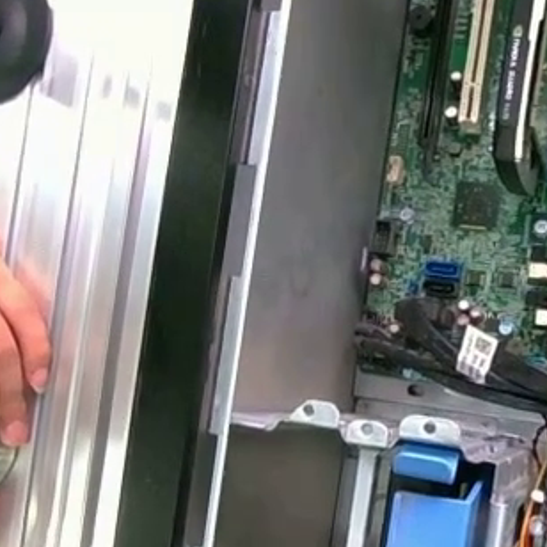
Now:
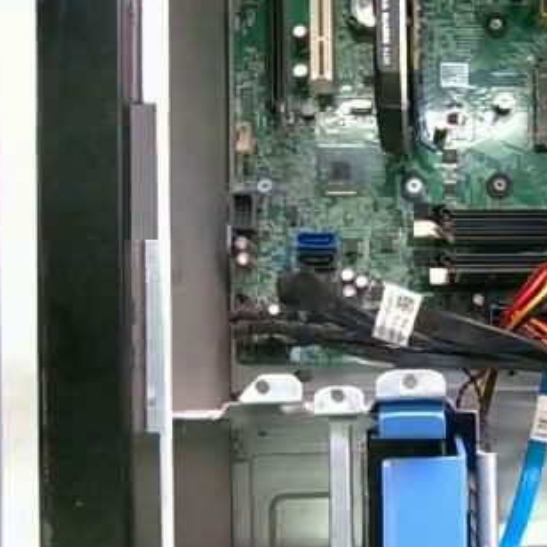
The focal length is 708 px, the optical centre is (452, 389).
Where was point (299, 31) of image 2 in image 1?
[455, 75]
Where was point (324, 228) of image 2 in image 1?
[452, 258]
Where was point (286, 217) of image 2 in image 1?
[421, 245]
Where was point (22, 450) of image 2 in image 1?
hidden
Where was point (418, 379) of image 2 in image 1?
[436, 426]
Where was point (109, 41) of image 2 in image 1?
[225, 114]
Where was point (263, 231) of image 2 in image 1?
[399, 255]
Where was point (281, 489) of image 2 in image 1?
hidden
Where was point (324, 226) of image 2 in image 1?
[453, 256]
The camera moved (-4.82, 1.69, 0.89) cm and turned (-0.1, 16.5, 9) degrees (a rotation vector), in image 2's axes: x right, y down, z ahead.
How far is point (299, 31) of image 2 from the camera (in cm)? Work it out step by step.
In image 1: (455, 75)
Lens distortion: small
With the camera's turn undone = (455, 75) rotated by (0.1, -16.5, -9) degrees = (193, 77)
Disparity in x = 193 − 299 = -106 px
Pixels from centre = 193 − 452 = -259 px
Depth = (focal length × move right − pixels from centre × move ahead) / disparity = (708 × (-4.82) − (-259) × 0.89) / (-106) = (-3412.56 − (-230.51)) / (-106) = -3182.05 / (-106) = 30.0 cm
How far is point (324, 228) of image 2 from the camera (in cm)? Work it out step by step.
In image 1: (452, 258)
Lens distortion: small
With the camera's turn undone = (452, 258) rotated by (0.1, -16.5, -9) degrees = (221, 269)
Disparity in x = 221 − 324 = -103 px
Pixels from centre = 221 − 452 = -231 px
Depth = (focal length × move right − pixels from centre × move ahead) / disparity = (708 × (-4.82) − (-231) × 0.89) / (-103) = (-3412.56 − (-205.59)) / (-103) = -3206.97 / (-103) = 31.1 cm
